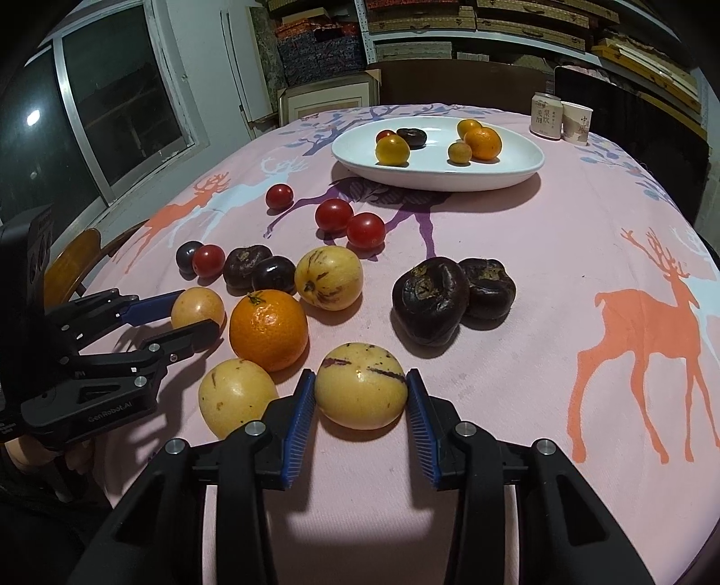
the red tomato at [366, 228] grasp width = 28 millimeters
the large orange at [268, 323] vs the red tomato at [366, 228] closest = the large orange
